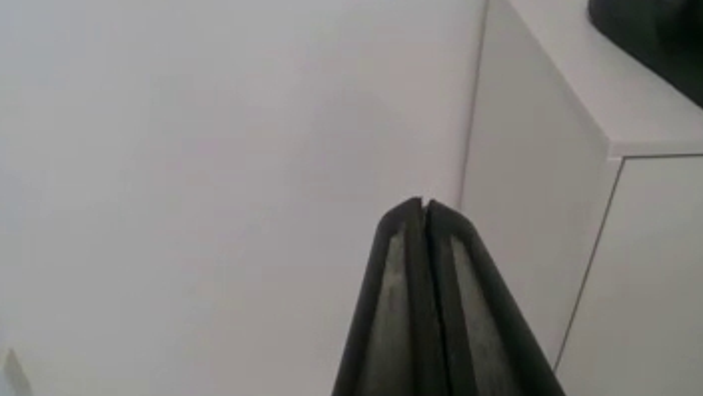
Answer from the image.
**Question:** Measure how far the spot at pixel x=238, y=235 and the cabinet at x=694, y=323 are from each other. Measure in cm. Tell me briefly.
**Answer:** Roughly 45.4 centimetres.

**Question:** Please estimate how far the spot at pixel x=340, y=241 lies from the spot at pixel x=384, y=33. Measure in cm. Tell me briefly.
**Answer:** Just about 23.8 centimetres.

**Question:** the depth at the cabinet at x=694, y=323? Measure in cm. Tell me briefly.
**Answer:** That's 41.2 centimetres.

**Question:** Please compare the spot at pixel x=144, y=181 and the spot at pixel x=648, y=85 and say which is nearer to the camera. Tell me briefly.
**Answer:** Closer: the spot at pixel x=648, y=85

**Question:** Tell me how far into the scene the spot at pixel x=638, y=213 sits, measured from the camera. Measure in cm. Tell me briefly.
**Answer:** The depth is 35.2 centimetres.

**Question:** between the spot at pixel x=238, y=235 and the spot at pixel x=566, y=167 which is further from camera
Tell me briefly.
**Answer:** My answer is the spot at pixel x=238, y=235.

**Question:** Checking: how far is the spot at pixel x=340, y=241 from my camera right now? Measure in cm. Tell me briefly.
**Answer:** Close to 72.0 centimetres.

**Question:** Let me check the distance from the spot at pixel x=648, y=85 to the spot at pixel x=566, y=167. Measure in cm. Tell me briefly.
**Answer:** roughly 6.7 centimetres

